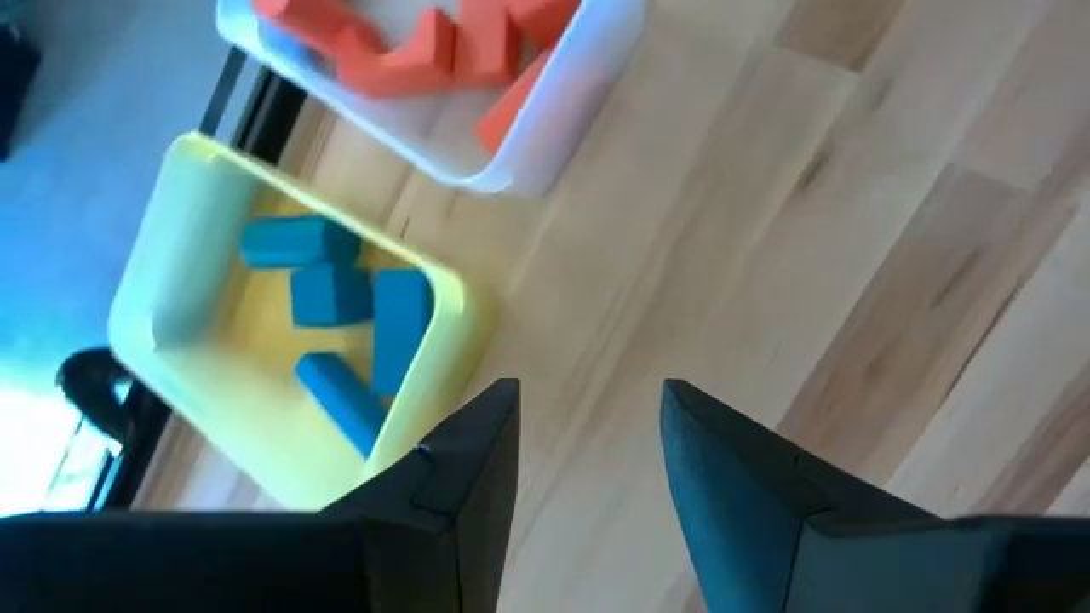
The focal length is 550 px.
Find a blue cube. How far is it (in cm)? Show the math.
Pixel: (331, 286)
Edges: (331, 264), (331, 326)
Size in the image = 326 - 264 = 62 px
Actual size ≈ 3.1 cm
Distance from the camera = focal length × actual size / size in the image = 550 × 3.1 / 62 = 27.5 cm
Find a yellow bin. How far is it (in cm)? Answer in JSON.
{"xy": [206, 339], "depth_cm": 33.8}
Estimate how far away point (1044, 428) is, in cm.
19.0
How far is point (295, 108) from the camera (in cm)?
32.8
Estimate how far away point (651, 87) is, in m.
0.250
